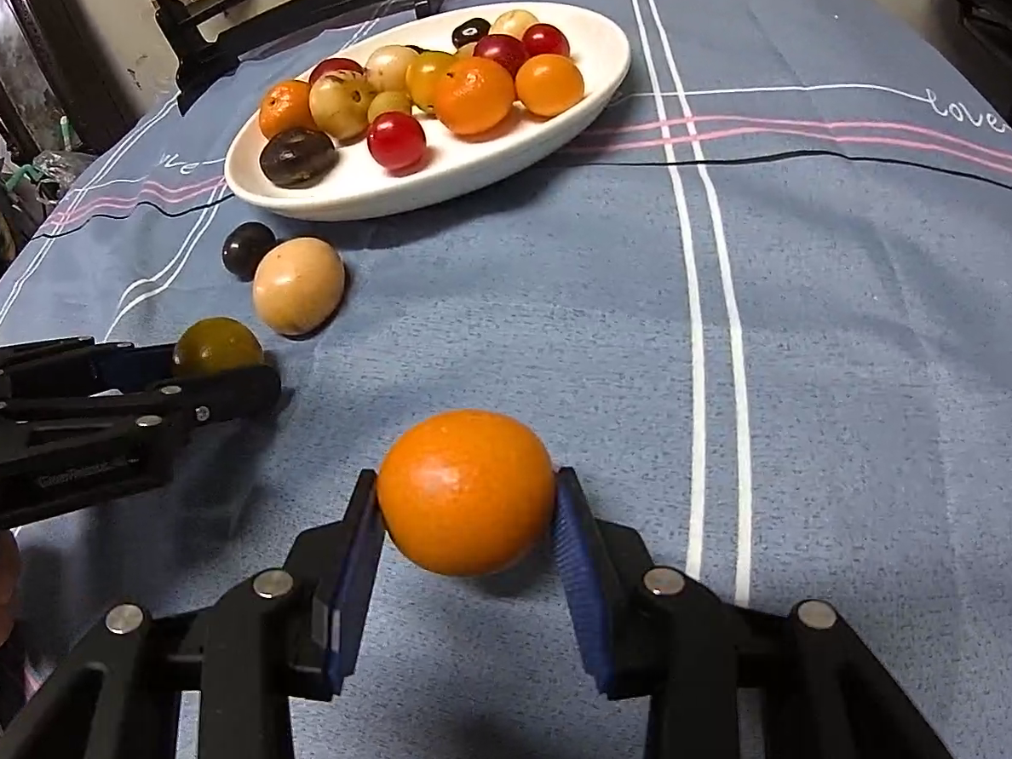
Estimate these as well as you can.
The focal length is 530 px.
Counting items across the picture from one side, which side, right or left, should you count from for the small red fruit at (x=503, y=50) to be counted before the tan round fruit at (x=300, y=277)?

Right

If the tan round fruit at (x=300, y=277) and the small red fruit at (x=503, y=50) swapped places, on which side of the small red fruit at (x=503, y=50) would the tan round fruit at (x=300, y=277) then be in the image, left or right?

Right

